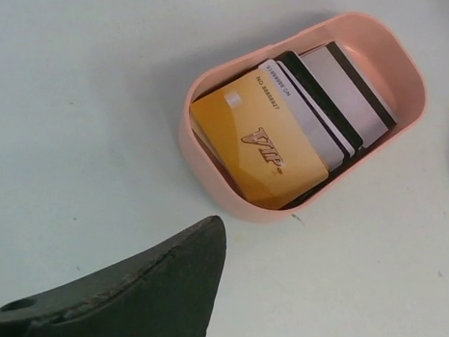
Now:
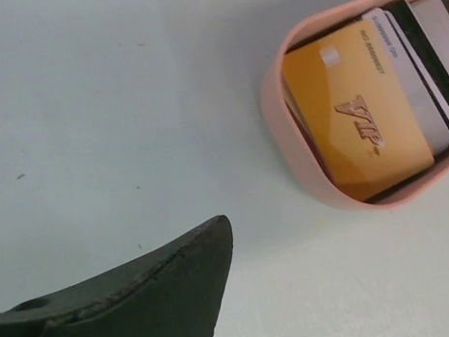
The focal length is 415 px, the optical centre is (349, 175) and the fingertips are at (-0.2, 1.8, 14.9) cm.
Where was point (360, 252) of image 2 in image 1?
[277, 258]
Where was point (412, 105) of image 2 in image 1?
[306, 132]
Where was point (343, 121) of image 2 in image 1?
[249, 149]
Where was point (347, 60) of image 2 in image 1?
[247, 101]
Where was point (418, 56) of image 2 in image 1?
[309, 94]
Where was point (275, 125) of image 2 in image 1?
[191, 158]
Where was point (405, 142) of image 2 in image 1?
[303, 162]
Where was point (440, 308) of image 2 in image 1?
[356, 302]
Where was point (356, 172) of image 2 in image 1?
[264, 190]
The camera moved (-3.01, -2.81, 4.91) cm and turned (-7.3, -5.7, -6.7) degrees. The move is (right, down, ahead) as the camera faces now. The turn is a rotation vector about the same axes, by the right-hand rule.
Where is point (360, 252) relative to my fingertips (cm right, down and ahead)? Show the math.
In image 1: (277, 258)
Lens distortion: small
Without the rotation = (277, 258) rotated by (7.3, 5.7, 6.7) degrees = (314, 197)
Shift in y = 197 - 252 = -55 px
Pixels from centre = 197 - 175 = 22 px
Depth = (focal length * move down - pixels from centre * move ahead) / shift = (415 * (-2.81) - 22 * 4.91) / (-55) = (-1166.15 - 108.02) / (-55) = -1274.17 / (-55) = 23.2 cm
Right of the camera = (x - centre x) * depth / focal length = (360 - 349) * 23.2 / 415 = 0.6 cm
Down from the camera = (y - centre y) * depth / focal length = (252 - 175) * 23.2 / 415 = 4.3 cm
Offset = (right, down, depth) - fingertips = (0.6, 4.3, 23.2) - (-0.2, 1.8, 14.9) = (0.8, 2.5, 8.3) cm
Between the fingers? no
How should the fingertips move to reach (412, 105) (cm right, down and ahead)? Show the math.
In image 1: (306, 132)
Lens distortion: small
Without the rotation = (306, 132) rotated by (7.3, 5.7, 6.7) degrees = (355, 76)
Shift in x = 355 - 412 = -57 px
Pixels from centre = 355 - 349 = 6 px
Depth = (focal length * move right - pixels from centre * move ahead) / shift = (415 * (-3.01) - 6 * 4.91) / (-57) = (-1249.15 - 29.46) / (-57) = -1278.61 / (-57) = 22.4 cm
Right of the camera = (x - centre x) * depth / focal length = (412 - 349) * 22.4 / 415 = 3.4 cm
Down from the camera = (y - centre y) * depth / focal length = (105 - 175) * 22.4 / 415 = -3.8 cm
Offset = (right, down, depth) - fingertips = (3.4, -3.8, 22.4) - (-0.2, 1.8, 14.9) = (3.6, -5.6, 7.5) cm
Between the fingers? no
